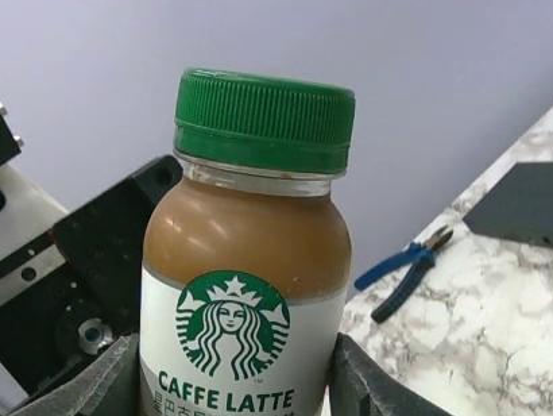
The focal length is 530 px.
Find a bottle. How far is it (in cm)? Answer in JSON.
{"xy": [248, 253], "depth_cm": 10.7}
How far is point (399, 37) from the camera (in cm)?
71.4
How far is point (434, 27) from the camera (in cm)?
71.9
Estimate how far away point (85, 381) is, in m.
0.110
